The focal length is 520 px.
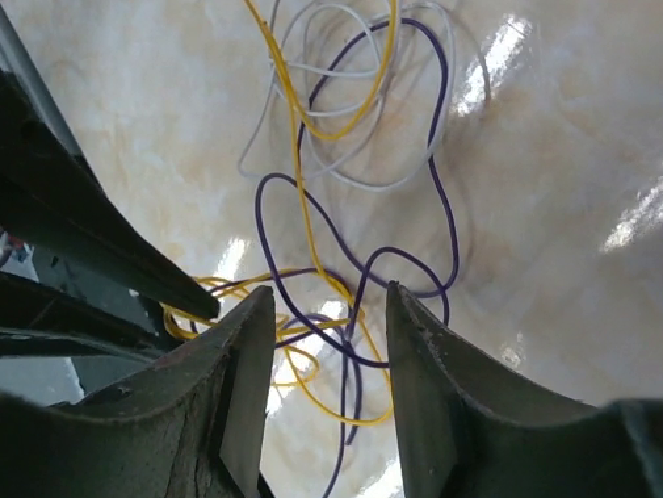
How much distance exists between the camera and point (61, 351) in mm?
169

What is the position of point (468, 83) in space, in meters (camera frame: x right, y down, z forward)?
(0.046, -0.055, 0.168)

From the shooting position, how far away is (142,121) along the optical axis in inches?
12.64

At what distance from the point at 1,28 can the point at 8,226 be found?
477 mm

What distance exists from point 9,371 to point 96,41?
0.334 metres

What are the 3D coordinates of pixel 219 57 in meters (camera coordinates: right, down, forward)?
(-0.057, -0.098, 0.261)

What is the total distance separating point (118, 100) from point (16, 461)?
34.9 centimetres

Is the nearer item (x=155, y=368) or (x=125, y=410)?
(x=125, y=410)

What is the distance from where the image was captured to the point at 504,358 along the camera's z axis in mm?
168

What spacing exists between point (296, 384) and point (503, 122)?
14.6 centimetres

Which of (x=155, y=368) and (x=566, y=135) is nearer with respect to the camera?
(x=155, y=368)

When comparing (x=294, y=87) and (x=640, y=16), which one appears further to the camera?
(x=294, y=87)

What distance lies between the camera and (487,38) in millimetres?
162

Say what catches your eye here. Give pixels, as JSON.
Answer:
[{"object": "cables", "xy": [342, 125]}]

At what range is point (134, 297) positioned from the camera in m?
0.338

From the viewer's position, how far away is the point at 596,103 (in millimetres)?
142

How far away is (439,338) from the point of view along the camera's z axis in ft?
0.339

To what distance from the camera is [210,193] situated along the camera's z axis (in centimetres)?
27.5
